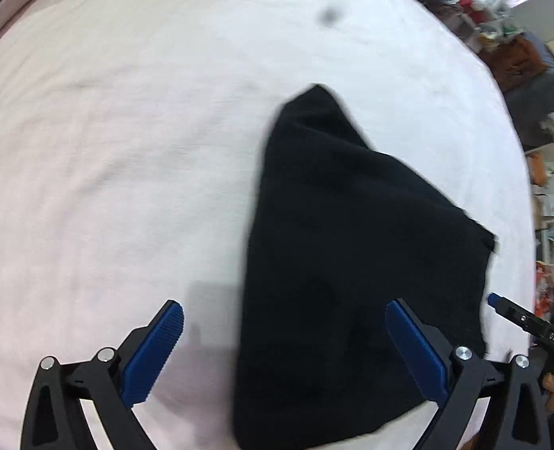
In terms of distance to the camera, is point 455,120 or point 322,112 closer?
point 322,112

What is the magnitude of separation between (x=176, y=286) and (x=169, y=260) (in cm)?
1.7

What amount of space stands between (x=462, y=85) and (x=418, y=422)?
27.91 inches

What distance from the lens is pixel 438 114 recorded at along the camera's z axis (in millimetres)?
312

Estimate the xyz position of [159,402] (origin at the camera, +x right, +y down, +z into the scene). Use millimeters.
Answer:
(-83, 121, 123)

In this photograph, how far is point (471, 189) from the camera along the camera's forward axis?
1.040 ft

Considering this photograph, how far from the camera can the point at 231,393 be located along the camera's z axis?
143mm

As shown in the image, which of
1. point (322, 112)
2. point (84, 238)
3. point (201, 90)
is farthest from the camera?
point (322, 112)

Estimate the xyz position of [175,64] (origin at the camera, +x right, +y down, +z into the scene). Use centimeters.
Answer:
(-8.8, -13.7, 16.5)

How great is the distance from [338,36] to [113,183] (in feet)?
1.038

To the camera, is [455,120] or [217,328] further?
[455,120]

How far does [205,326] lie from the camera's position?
14.7 cm

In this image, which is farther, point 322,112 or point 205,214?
point 322,112

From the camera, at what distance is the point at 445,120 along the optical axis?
0.321 meters

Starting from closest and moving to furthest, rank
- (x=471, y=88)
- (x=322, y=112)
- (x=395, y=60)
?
(x=322, y=112) < (x=395, y=60) < (x=471, y=88)

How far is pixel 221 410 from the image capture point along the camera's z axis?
137mm

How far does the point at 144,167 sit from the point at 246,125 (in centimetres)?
8.3

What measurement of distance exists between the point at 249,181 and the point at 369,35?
0.334 meters

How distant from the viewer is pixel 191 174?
160 mm

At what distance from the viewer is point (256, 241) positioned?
165 millimetres

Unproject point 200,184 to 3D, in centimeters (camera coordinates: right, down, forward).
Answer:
(-5.2, -2.8, 16.1)

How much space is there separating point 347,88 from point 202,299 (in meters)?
0.249

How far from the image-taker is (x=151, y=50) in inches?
6.20
